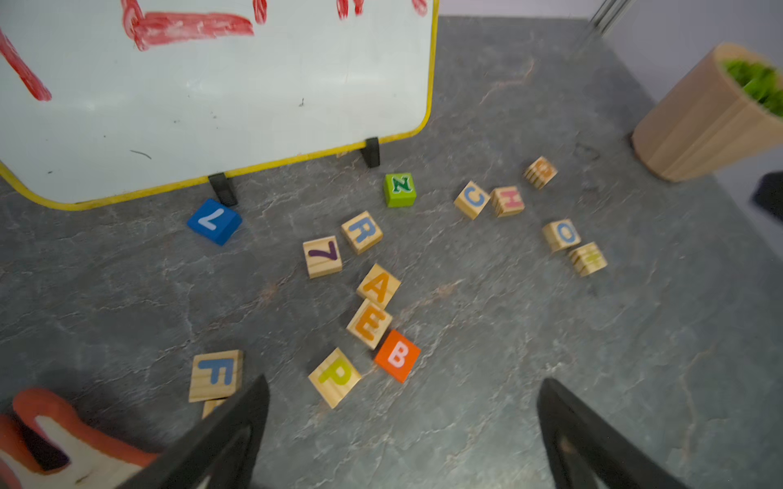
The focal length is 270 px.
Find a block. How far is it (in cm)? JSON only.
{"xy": [335, 375], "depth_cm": 21.5}
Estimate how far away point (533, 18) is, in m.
0.52
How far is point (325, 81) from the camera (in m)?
0.26
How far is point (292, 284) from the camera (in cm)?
24.7
